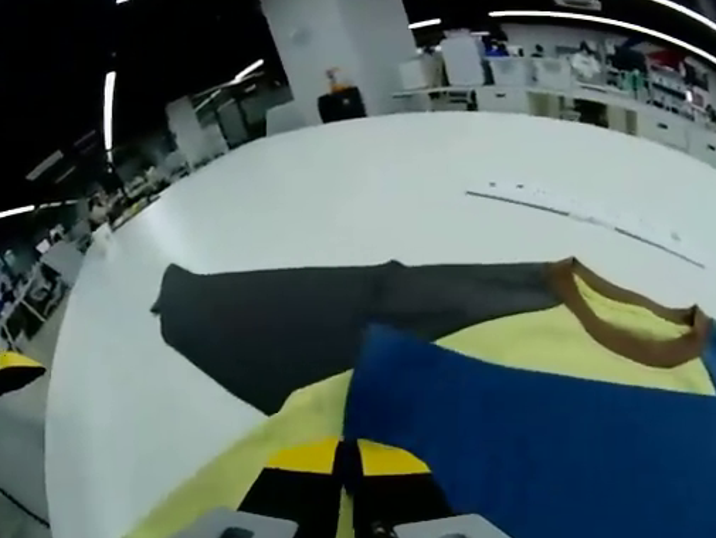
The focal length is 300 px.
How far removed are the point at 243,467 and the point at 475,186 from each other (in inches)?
14.04

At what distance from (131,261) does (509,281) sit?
2.141 ft

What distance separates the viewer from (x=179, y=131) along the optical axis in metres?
4.247

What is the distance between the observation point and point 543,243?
0.220m

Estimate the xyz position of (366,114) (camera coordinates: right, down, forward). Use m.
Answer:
(0.092, -1.387, 2.437)

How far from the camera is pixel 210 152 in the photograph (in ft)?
15.668

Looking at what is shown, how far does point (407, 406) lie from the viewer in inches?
5.11

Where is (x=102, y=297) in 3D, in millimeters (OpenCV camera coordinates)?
(-462, 37, 400)

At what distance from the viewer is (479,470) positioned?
0.098 metres

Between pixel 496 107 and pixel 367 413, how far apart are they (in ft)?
7.394

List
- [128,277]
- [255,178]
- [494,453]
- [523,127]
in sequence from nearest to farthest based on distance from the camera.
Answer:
1. [494,453]
2. [128,277]
3. [523,127]
4. [255,178]

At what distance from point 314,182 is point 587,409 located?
1.595 feet

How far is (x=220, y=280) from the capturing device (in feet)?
0.989

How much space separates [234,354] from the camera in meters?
0.203

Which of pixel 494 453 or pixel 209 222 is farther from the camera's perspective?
pixel 209 222

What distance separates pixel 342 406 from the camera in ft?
0.473

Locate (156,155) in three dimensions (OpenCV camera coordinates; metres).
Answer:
(-3.393, -2.078, 4.075)

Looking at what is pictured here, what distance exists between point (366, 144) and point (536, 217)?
19.26 inches

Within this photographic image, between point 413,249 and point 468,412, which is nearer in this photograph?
point 468,412

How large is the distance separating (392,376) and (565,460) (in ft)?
0.312

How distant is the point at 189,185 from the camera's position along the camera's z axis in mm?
1062

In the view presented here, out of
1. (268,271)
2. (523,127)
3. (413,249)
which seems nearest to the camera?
(413,249)

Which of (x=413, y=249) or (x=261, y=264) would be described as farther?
(x=261, y=264)
